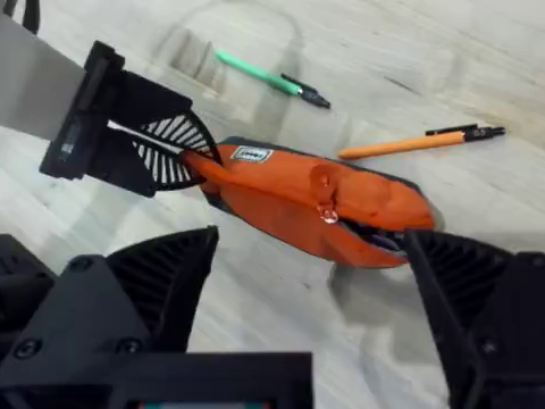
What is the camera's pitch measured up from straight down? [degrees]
24 deg
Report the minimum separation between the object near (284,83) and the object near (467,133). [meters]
0.046 m
